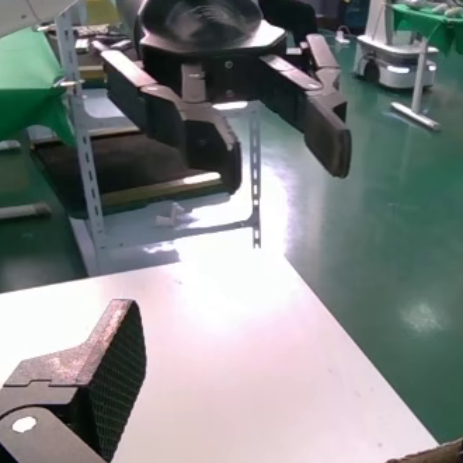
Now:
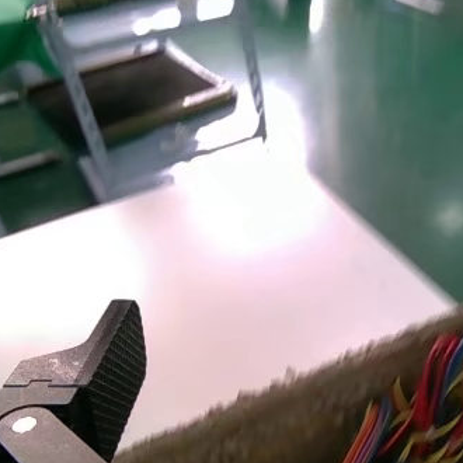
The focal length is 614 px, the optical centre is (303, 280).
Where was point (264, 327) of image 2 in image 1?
[241, 421]
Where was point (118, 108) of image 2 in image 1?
[121, 178]
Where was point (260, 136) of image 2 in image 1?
[252, 226]
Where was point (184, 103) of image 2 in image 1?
[185, 182]
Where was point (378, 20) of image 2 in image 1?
[373, 126]
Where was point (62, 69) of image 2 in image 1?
[77, 135]
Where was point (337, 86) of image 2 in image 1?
[329, 181]
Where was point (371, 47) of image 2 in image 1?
[365, 148]
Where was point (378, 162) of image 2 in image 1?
[359, 259]
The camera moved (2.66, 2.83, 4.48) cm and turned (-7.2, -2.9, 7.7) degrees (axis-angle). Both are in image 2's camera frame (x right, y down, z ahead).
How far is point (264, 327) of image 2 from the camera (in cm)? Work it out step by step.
Match in image 1: (241, 421)
Lens distortion: small
Corrected for the turn = (241, 421) rotated by (7.2, 2.9, -7.7) degrees = (287, 346)
Parallax in x = 287 - 264 = 23 px
Pixels from centre = 287 - 303 = -16 px
Depth = (focal length × move right - pixels from centre × move ahead) / parallax = (614 × 2.66 - (-16) × 4.48) / 23 = (1633.24 - (-71.68)) / 23 = 1704.92 / 23 = 74.1 cm
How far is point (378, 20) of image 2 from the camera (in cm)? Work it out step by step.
Match in image 1: (373, 126)
Lens distortion: small
Corrected for the turn = (373, 126) rotated by (7.2, 2.9, -7.7) degrees = (381, 29)
Parallax in y = 29 - 20 = 9 px, too small to triangulate
Estimated depth ≈ 346.3 cm
